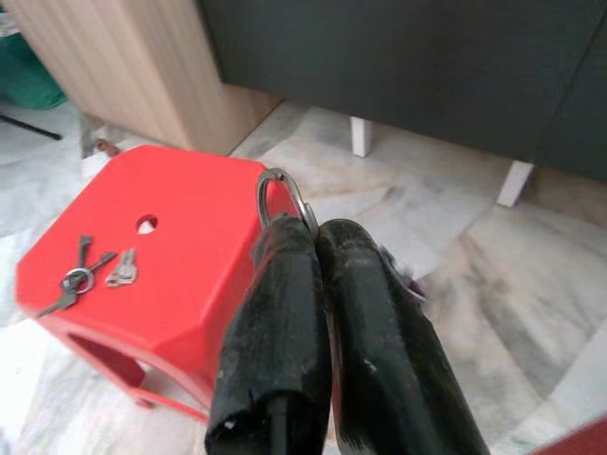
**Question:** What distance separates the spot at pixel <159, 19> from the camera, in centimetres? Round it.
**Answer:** Approximately 83 centimetres.

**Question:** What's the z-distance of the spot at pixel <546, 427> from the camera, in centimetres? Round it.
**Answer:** Approximately 66 centimetres.

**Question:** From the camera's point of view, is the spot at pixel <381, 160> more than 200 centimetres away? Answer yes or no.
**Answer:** No.

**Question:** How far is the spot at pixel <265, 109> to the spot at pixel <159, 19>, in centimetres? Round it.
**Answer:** Approximately 45 centimetres.

